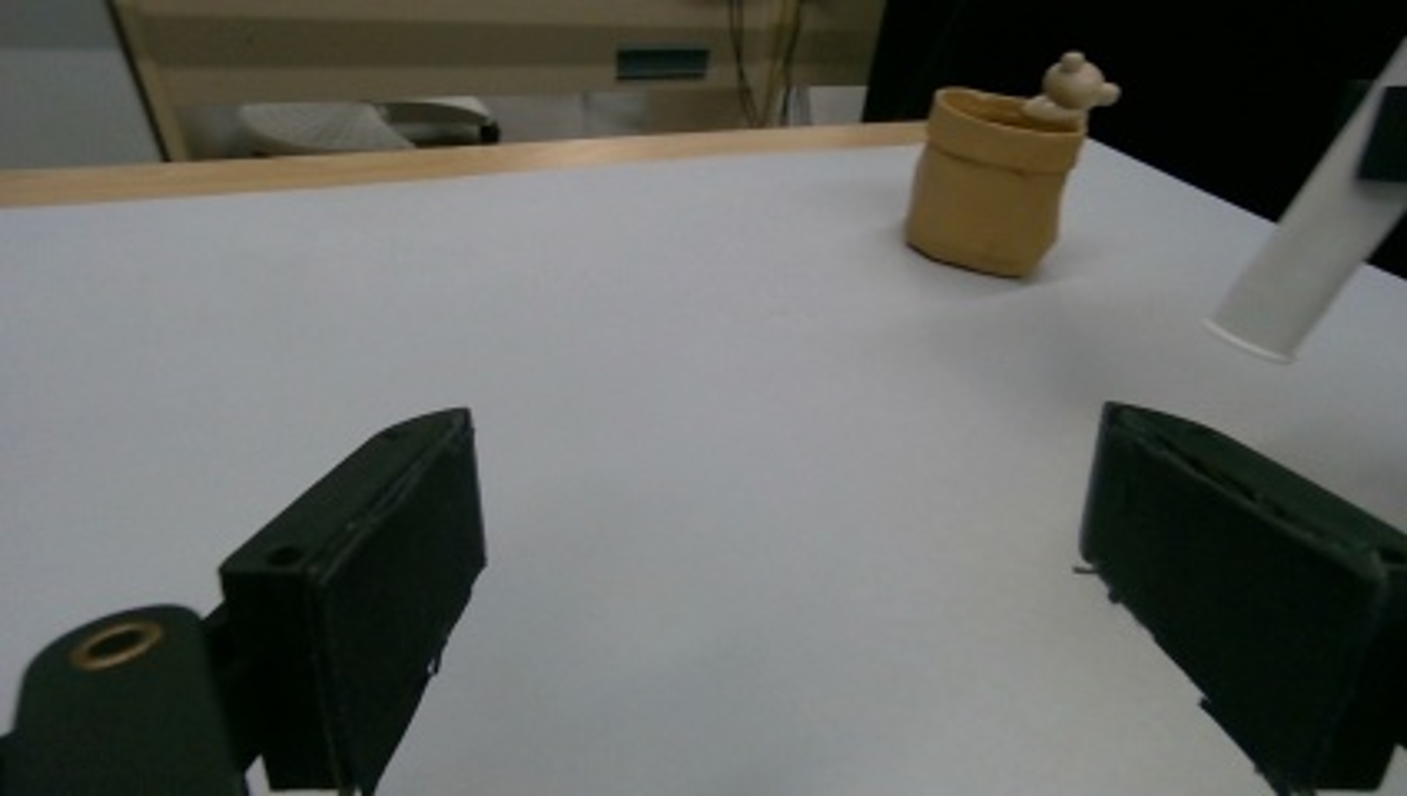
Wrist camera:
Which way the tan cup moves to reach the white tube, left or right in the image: right.
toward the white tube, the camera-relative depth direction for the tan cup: closer
